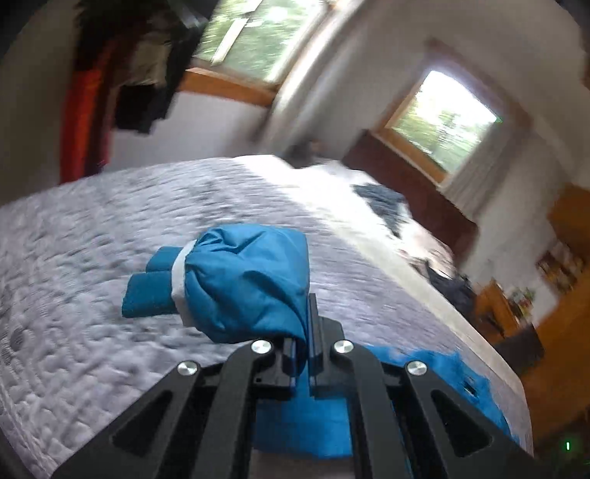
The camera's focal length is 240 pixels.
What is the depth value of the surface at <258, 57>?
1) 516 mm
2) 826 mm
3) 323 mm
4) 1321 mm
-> 4) 1321 mm
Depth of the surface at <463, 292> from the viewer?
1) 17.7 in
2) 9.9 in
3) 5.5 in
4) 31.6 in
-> 4) 31.6 in
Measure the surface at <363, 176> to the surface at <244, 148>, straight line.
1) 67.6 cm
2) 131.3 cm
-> 2) 131.3 cm
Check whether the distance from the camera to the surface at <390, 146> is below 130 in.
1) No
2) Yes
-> 2) Yes
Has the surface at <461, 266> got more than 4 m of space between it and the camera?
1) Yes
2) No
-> 2) No
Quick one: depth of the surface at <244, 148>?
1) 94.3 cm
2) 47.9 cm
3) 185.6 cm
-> 3) 185.6 cm
